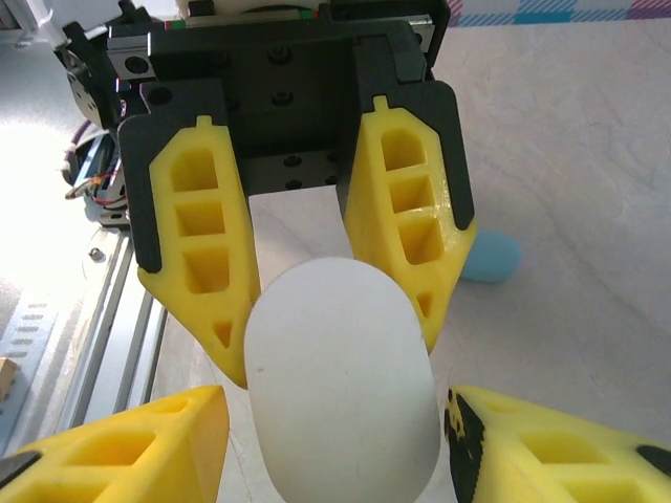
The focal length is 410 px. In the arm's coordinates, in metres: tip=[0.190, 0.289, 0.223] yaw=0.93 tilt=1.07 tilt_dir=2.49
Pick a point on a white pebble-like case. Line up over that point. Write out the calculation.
White pebble-like case: pixel (341, 379)
Spot straight below the gripper: (337, 408)
Error right in the picture ≈ 0.000 m
Error up in the picture ≈ 0.003 m
Picture right, in the arm's axes = (cos(yaw), sin(yaw)) = (cos(0.93), sin(0.93)) = (0.598, 0.802)
Picture up, in the arm's axes = (-sin(yaw), cos(yaw)) = (-0.802, 0.598)
Move = error right · picture right + error up · picture up = 0.000 · (0.598, 0.802) + 0.003 · (-0.802, 0.598) = (-0.002, 0.002) m
Target = tip + move = (0.190, 0.289) + (-0.002, 0.002) = (0.188, 0.291) m
Distance to move = √((-0.002)² + 0.002²) = 0.003 m
Lined up already (within 0.02 m)? 0.003 < 0.02, so yes
